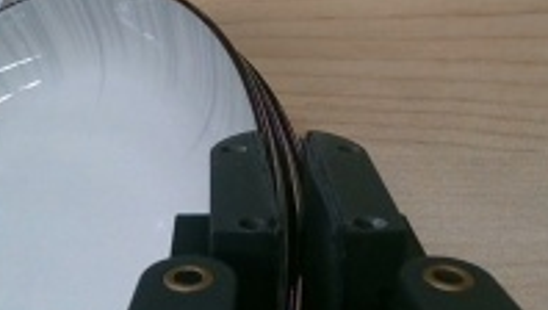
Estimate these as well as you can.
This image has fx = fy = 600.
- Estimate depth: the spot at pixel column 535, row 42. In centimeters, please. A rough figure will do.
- approx. 15cm
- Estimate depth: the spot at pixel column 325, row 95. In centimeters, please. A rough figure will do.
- approx. 17cm
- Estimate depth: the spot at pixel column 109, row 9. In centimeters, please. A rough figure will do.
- approx. 16cm
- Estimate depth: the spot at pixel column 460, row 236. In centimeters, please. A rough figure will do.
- approx. 14cm
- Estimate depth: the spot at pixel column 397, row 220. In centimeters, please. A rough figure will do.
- approx. 8cm
